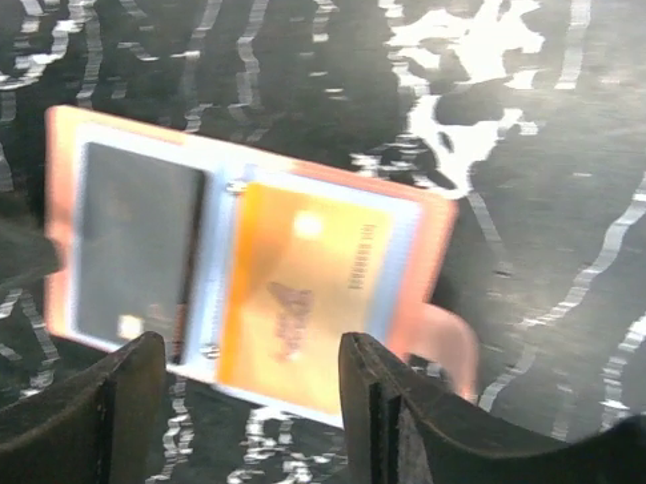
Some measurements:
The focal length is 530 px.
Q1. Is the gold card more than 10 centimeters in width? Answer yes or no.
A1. no

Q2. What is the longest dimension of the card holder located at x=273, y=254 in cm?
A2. about 16.4 centimeters

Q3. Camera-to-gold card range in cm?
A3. about 20.1 centimeters

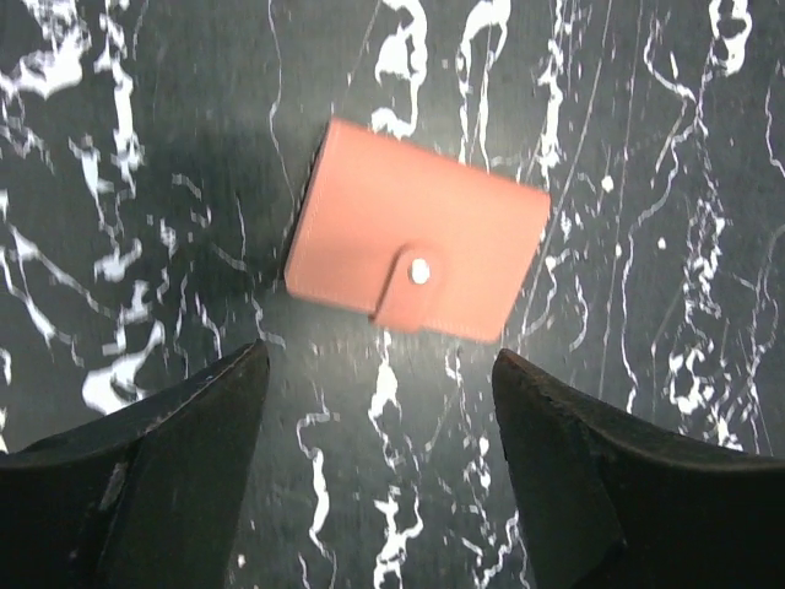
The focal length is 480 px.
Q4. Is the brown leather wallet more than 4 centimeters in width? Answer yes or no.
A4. yes

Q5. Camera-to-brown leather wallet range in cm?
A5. about 20.6 centimeters

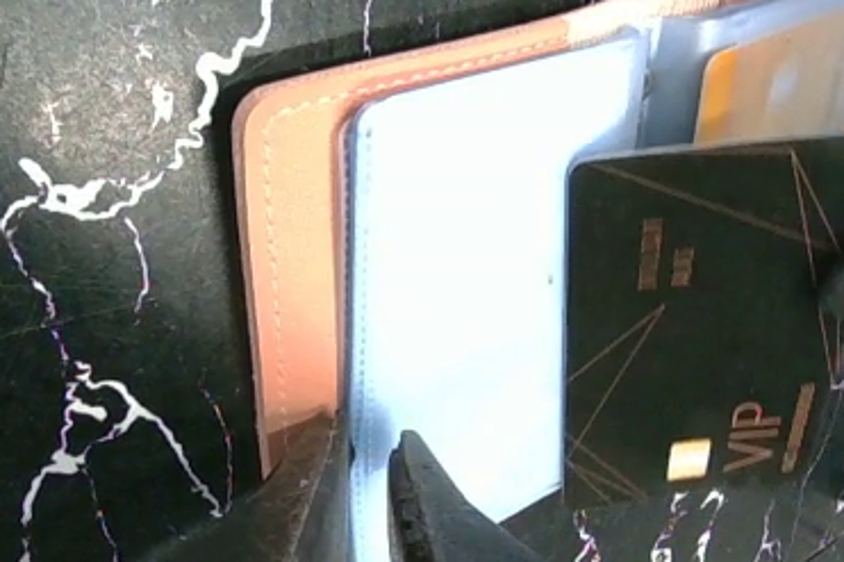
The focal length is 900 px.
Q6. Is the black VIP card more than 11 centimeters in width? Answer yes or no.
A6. no

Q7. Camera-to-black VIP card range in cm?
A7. about 17.3 centimeters

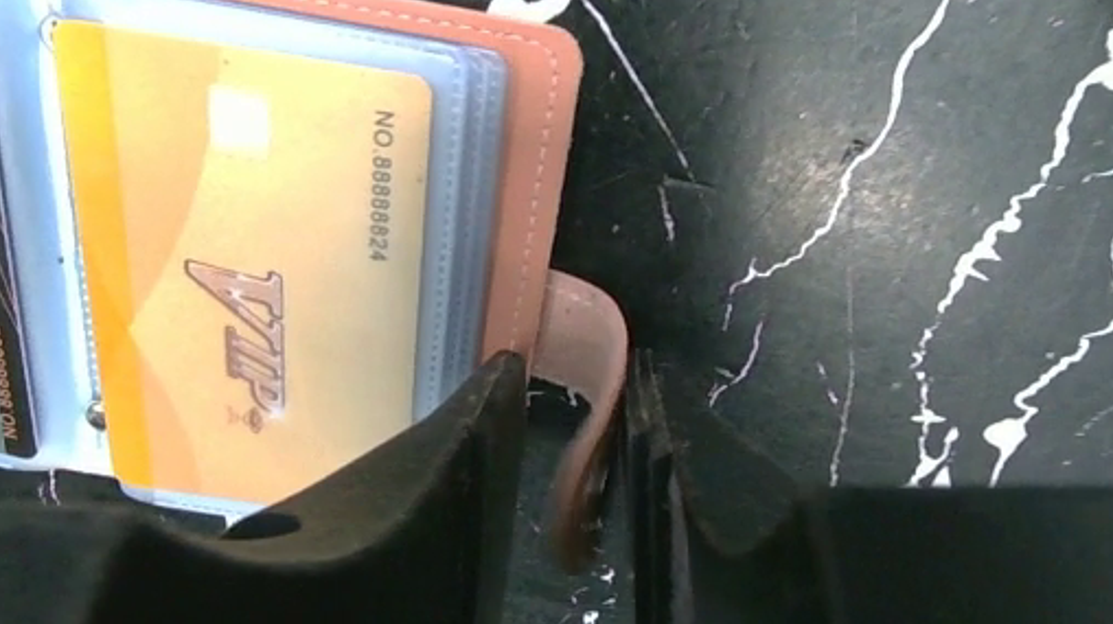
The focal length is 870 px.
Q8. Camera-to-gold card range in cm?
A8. about 13.0 centimeters

